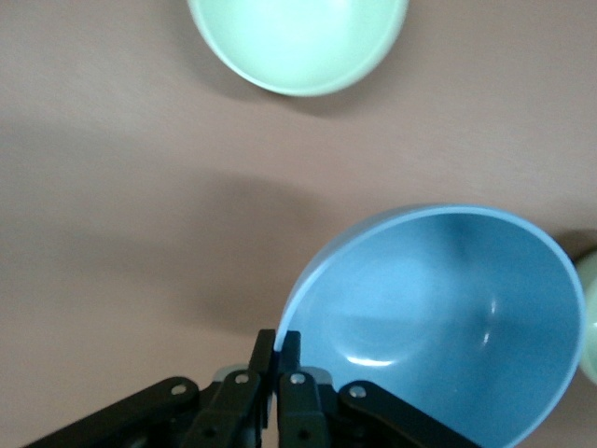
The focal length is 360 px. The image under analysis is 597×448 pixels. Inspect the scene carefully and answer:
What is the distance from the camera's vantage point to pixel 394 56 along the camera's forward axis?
0.281m

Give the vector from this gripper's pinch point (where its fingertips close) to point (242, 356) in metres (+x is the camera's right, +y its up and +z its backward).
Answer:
(-0.042, -0.052, -0.158)

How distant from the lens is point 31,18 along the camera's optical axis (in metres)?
0.260

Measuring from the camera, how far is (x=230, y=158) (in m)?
0.289

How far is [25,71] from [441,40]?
0.317m

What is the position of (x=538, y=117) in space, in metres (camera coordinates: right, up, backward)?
(0.198, 0.093, -0.299)

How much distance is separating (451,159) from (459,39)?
0.093m

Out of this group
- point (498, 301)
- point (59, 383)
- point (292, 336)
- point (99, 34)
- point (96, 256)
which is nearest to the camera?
point (292, 336)

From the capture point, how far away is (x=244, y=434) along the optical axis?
0.097 meters

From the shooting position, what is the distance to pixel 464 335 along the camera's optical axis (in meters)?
0.189

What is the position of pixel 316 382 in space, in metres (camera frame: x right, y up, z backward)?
(0.005, -0.053, -0.123)

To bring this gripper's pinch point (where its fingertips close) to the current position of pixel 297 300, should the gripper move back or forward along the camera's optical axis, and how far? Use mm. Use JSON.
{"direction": "back", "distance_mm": 26}

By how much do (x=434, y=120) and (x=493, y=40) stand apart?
7.6 centimetres

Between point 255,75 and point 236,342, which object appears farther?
point 236,342

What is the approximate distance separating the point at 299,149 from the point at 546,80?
0.210 meters

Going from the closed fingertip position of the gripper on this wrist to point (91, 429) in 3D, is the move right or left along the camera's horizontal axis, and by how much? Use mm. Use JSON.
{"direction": "left", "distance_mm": 44}

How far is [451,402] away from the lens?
180mm

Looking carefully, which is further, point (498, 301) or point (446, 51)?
point (446, 51)

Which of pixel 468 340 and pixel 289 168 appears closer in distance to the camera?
pixel 468 340

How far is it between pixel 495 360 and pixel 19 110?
0.359m

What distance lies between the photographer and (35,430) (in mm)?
323

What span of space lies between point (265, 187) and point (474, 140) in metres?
0.178

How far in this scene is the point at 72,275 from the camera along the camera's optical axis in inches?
11.70

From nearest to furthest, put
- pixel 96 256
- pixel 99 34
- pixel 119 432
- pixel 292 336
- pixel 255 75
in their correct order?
pixel 119 432
pixel 292 336
pixel 255 75
pixel 99 34
pixel 96 256

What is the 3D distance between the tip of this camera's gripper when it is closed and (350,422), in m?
0.063

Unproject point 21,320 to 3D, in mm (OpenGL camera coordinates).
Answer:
(-236, -78, -302)

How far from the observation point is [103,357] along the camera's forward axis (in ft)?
1.028
